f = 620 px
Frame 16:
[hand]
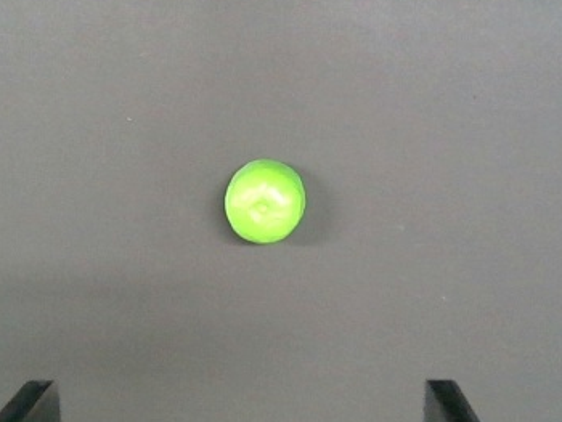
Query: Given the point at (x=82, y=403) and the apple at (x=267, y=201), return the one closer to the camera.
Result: apple at (x=267, y=201)
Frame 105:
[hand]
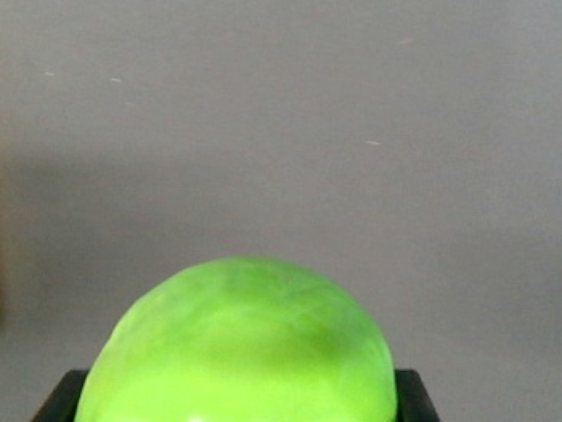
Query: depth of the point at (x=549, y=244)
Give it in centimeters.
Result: 41
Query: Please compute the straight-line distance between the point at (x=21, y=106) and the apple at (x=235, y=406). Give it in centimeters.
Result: 34
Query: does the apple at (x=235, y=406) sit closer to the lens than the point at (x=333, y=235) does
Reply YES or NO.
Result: YES.
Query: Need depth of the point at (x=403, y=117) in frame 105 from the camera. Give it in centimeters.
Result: 39
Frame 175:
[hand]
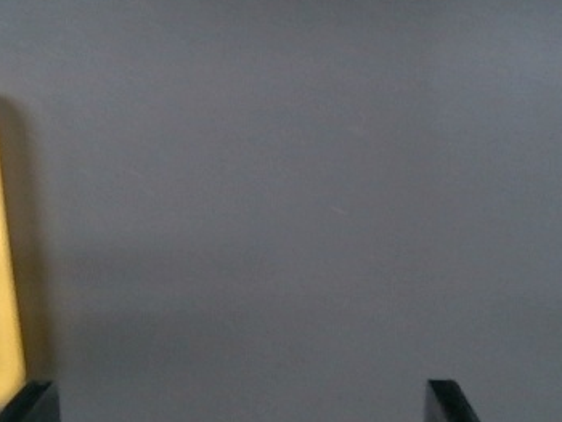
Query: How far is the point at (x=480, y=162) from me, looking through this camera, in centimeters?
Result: 48
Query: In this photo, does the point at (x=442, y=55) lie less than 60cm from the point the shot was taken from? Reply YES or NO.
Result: YES.
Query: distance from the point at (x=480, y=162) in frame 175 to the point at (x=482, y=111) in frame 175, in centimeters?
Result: 4
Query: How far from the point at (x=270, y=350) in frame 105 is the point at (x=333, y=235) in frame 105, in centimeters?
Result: 29
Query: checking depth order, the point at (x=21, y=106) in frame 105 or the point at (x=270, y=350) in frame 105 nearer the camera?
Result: point at (x=270, y=350) in frame 105
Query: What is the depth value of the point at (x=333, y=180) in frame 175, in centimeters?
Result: 49
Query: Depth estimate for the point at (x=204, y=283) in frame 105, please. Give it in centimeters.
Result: 14
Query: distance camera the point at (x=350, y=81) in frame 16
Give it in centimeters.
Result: 61
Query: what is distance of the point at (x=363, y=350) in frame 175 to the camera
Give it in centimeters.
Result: 52
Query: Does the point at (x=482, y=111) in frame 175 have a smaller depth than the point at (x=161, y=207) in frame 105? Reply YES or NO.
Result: NO.
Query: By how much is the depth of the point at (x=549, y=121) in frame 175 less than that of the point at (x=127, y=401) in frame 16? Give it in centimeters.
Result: 20
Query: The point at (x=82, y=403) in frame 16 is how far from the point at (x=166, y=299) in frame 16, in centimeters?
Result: 15
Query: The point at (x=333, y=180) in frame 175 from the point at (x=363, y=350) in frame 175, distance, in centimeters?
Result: 14
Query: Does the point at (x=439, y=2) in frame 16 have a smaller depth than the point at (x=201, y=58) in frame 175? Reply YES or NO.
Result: NO.
